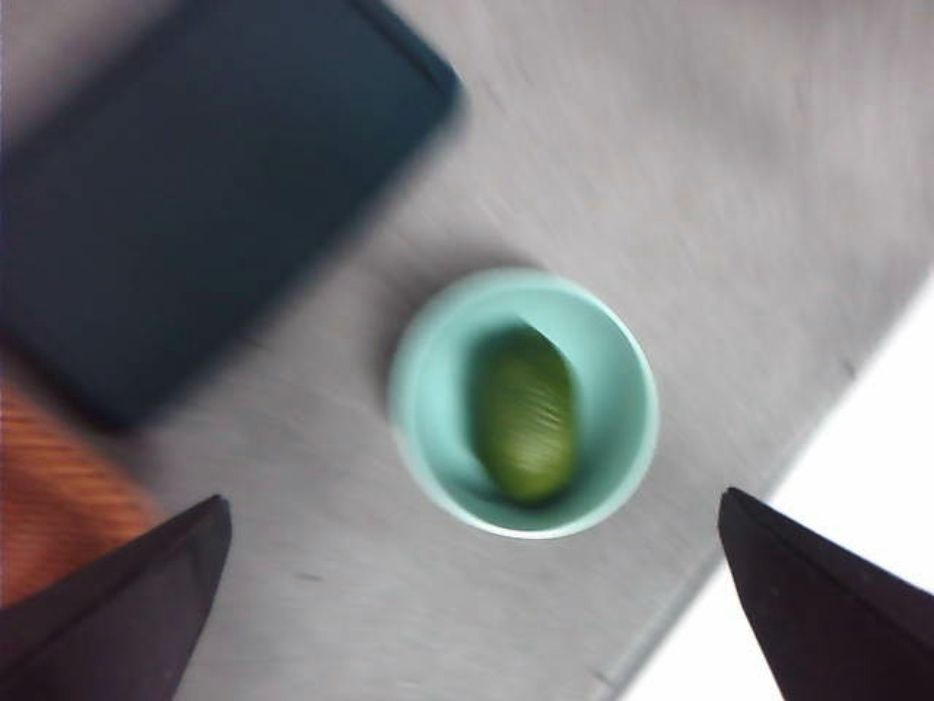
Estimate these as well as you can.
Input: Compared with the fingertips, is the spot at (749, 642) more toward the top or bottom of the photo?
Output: bottom
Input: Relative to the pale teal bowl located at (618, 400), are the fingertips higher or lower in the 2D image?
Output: lower
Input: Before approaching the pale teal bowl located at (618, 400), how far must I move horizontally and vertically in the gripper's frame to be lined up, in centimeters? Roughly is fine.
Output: 7 right and 7 down
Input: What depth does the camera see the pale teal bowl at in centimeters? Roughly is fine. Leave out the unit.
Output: 33
